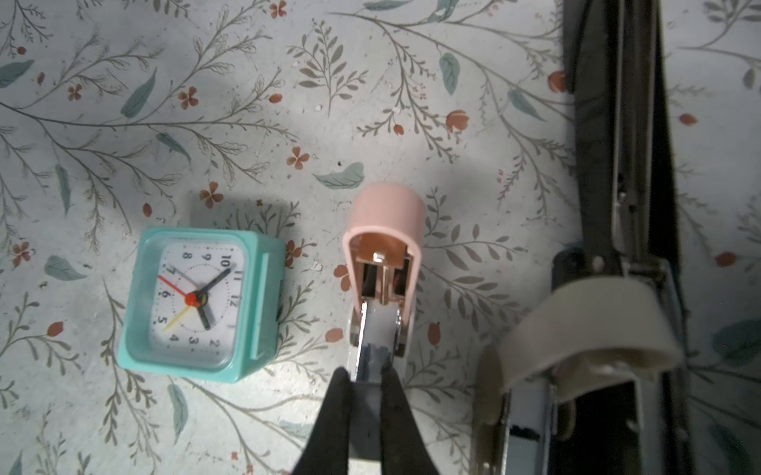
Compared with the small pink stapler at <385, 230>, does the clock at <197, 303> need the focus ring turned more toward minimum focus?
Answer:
No
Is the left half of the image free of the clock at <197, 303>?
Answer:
No
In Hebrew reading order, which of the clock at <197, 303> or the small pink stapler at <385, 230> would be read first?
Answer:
The small pink stapler
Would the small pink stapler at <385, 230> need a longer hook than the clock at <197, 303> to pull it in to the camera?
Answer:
No
